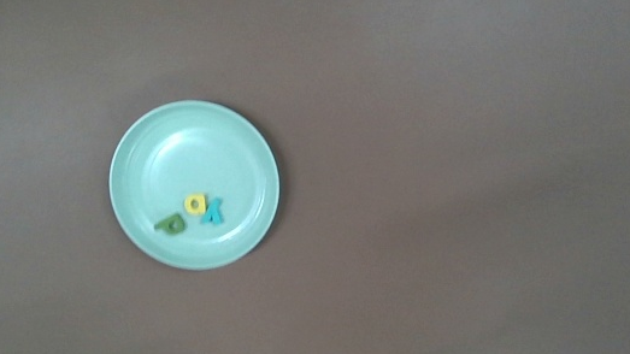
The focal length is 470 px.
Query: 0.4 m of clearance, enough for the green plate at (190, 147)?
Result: Yes.
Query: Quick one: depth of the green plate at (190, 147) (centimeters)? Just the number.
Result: 55.4
